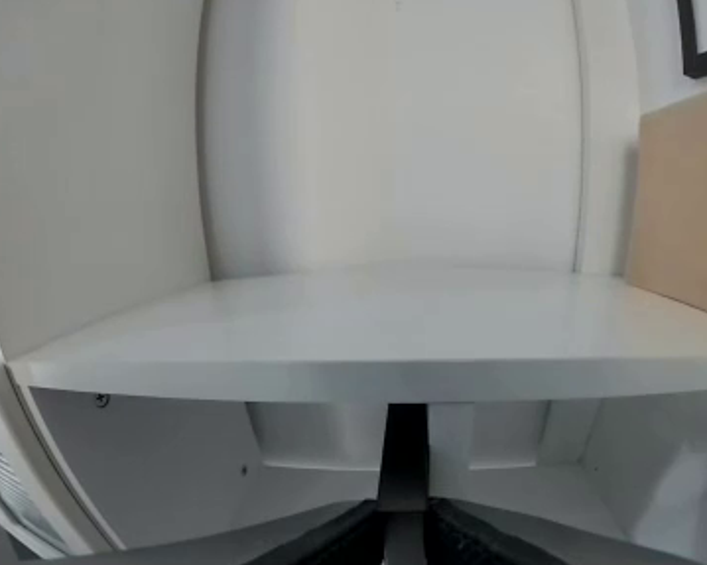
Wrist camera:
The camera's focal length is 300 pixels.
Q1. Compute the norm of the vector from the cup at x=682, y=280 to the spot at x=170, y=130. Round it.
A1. I can't see the cup here.

Q2. Which has the larger distance to the camera, the shelf at x=412, y=339 or the spot at x=339, y=461?
A2. The spot at x=339, y=461.

Q3. How far from the camera would you say the spot at x=548, y=506 is? Roughly is fine.
A3. Roughly 244 mm.

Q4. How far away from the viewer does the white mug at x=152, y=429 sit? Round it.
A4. I don't see the white mug anywhere in the frame.

Q5. Let me know whether the spot at x=365, y=394 is farther from the camera than 200 mm.
A5. No.

